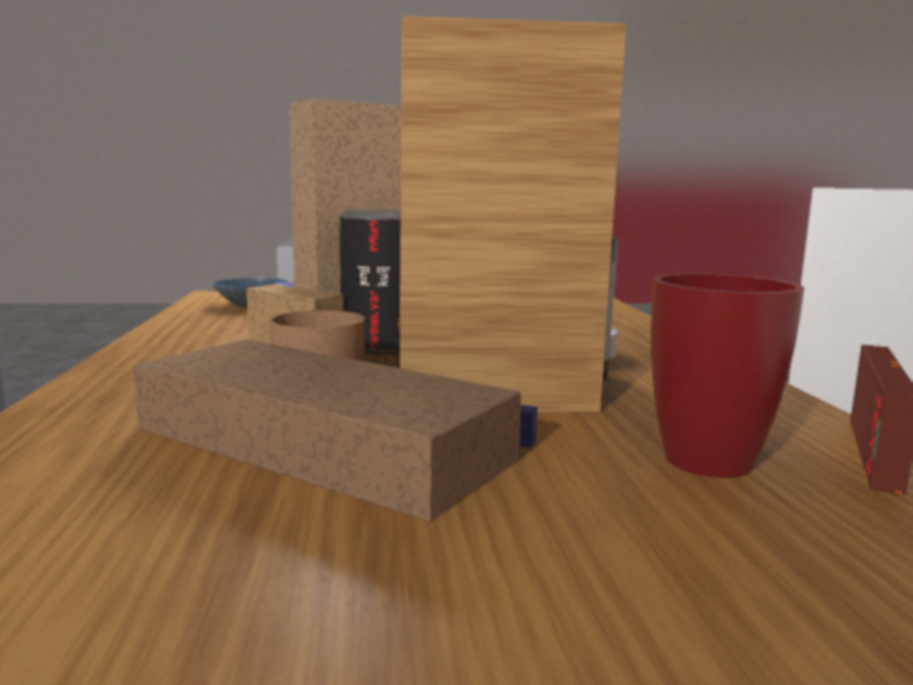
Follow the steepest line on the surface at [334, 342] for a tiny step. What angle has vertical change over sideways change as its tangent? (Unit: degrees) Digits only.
89
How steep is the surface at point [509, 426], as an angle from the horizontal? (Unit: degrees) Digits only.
90
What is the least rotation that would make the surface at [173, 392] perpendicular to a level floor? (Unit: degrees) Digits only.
0
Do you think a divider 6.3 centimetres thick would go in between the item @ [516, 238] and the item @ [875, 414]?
Yep
